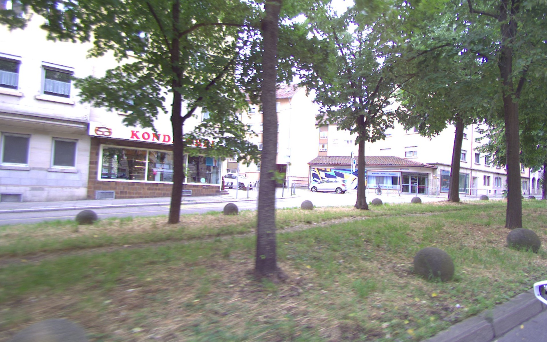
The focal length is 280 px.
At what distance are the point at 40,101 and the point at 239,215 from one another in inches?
478

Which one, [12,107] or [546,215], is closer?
[546,215]

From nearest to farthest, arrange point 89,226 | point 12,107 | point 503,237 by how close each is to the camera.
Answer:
point 503,237 < point 89,226 < point 12,107

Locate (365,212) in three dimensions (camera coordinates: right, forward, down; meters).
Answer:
(3.06, 9.53, 1.30)

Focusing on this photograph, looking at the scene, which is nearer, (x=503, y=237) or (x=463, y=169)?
(x=503, y=237)

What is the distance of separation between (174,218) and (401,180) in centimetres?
3544

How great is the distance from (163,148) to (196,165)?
5.62 m

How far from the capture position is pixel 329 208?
33.0 ft

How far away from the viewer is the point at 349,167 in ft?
115

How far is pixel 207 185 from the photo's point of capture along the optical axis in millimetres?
18138

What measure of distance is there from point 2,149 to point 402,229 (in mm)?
17600

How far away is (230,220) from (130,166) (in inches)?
604

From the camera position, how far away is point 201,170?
22.4 metres

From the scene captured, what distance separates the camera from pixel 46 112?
44.4ft

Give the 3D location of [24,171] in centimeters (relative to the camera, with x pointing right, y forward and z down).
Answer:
(-1222, 1365, -8)

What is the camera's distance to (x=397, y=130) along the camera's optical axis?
120ft

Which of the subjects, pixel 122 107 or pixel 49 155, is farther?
pixel 49 155

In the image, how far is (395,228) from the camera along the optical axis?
6.46m

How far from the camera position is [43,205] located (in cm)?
1256

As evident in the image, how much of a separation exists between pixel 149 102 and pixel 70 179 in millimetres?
12016

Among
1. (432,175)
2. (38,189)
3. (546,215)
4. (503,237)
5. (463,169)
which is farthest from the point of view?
(463,169)

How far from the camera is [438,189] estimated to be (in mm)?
32843

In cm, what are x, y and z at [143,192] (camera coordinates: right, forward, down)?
(-763, 1622, 109)
